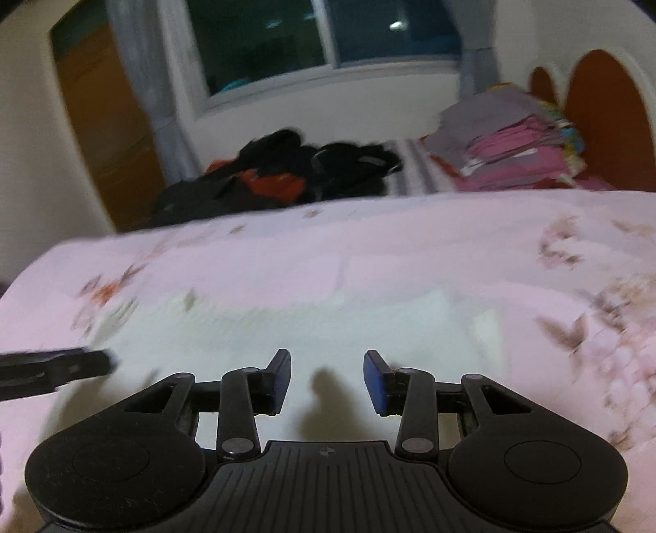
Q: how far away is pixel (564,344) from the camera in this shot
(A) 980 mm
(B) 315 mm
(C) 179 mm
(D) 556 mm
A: (C) 179 mm
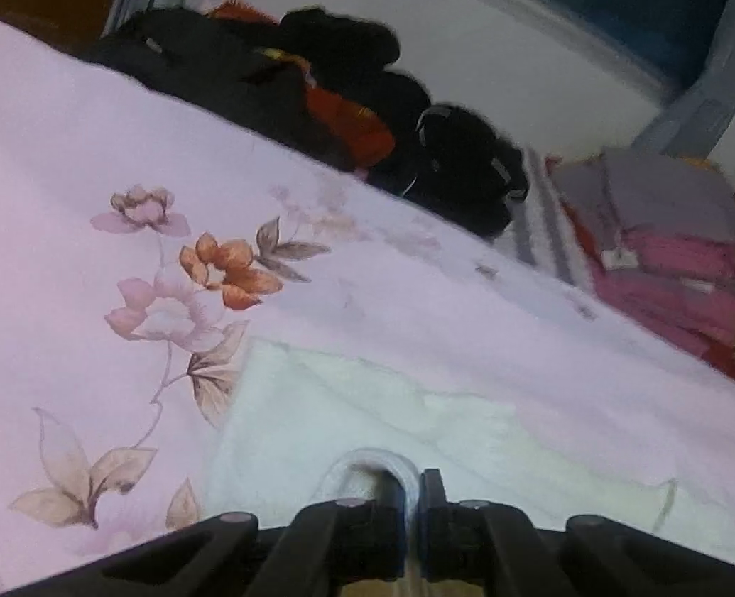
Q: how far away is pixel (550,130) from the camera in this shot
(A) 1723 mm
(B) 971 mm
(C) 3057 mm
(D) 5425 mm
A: (A) 1723 mm
